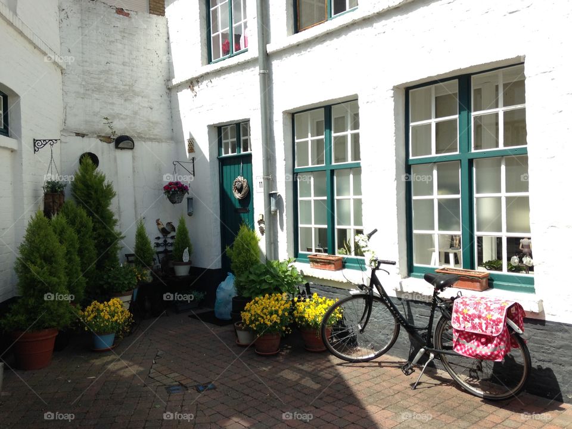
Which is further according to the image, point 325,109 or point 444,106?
point 325,109

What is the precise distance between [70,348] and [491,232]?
17.7ft

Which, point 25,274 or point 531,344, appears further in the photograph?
point 25,274

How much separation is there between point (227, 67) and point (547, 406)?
20.5 feet

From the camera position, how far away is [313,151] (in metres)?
6.89

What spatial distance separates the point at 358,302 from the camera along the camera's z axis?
572 cm

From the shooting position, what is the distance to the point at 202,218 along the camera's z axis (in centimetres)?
855

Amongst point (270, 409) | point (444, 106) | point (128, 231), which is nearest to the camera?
point (270, 409)

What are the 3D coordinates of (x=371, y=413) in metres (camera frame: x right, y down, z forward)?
(0.75, 1.75, 4.34)

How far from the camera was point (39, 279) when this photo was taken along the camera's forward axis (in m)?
5.57

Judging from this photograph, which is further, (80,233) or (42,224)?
(80,233)

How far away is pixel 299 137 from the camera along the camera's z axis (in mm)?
7086

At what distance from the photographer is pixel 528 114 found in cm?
459

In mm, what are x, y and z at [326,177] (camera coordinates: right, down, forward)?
(548, -507, 6711)

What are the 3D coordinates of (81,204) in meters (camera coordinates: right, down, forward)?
(-3.06, -0.16, 7.36)

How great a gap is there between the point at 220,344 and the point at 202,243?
2469mm

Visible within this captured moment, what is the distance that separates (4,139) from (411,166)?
493cm

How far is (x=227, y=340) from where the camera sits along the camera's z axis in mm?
6656

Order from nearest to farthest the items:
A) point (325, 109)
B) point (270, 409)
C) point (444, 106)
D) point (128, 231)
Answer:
point (270, 409), point (444, 106), point (325, 109), point (128, 231)

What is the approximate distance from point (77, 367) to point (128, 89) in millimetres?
4903

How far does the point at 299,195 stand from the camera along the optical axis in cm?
713

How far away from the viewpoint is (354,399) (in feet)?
15.2

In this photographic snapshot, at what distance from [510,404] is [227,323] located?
4203 mm
